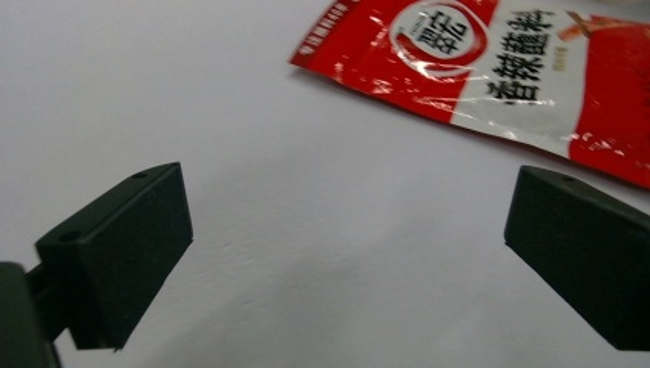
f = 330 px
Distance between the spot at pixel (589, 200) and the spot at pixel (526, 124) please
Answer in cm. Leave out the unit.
13.2
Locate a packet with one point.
(506, 69)
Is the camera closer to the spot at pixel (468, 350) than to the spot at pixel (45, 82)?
yes
